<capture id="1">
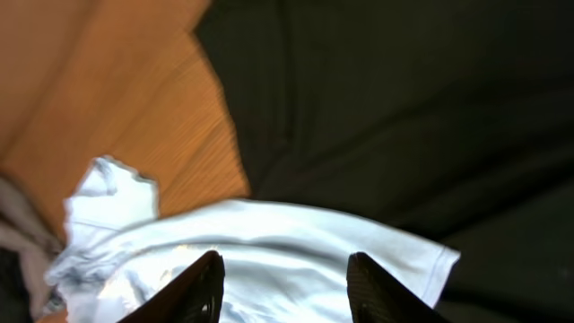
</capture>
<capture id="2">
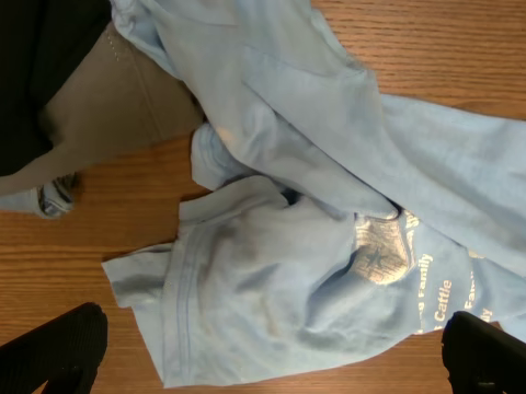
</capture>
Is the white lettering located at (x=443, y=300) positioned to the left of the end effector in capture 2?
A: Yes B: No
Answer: B
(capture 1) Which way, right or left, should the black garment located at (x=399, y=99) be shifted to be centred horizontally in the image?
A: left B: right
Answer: A
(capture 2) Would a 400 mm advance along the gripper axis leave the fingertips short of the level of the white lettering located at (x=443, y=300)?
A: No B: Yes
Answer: A
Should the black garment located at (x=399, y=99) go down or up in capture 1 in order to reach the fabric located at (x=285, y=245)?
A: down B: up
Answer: A
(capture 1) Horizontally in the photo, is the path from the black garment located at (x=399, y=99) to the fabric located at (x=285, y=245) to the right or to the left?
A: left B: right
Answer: A
